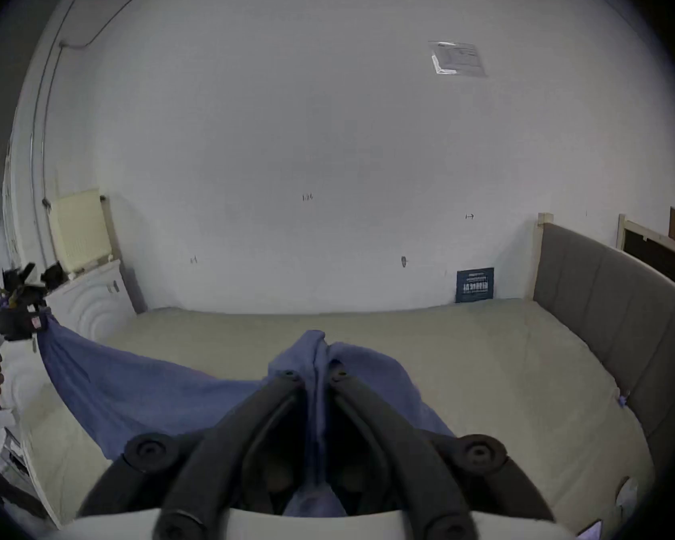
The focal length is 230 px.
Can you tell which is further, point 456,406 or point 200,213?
point 200,213

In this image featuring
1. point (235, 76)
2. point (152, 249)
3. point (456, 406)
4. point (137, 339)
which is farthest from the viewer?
point (152, 249)

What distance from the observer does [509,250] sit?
77.3 centimetres

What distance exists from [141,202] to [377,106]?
4.203 ft

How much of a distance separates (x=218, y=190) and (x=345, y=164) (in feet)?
1.800

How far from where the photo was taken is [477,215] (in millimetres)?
752

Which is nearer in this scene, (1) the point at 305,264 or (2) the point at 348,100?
(2) the point at 348,100

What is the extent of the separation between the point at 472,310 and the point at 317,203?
2.355 ft

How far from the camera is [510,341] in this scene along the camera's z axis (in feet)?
1.824

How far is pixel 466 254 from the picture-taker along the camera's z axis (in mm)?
810

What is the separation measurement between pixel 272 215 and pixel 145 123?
957mm

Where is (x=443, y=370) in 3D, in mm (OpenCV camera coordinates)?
(289, 270, 537)

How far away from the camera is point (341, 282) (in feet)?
3.003

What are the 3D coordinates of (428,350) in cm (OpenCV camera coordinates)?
(27.4, 24.2, 62.7)

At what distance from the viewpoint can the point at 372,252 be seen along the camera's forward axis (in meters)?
0.858

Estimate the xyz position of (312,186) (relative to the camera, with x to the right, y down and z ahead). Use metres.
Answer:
(-0.089, -0.308, 0.799)

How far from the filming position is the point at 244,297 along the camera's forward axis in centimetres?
100.6

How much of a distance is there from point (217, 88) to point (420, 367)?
129.1 cm

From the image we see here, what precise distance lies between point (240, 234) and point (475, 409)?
1.005 metres

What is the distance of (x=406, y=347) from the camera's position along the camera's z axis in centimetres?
66.2

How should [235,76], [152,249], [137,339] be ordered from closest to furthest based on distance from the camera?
[235,76]
[137,339]
[152,249]

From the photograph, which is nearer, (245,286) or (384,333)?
(384,333)

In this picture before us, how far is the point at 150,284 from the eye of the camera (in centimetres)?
110.4
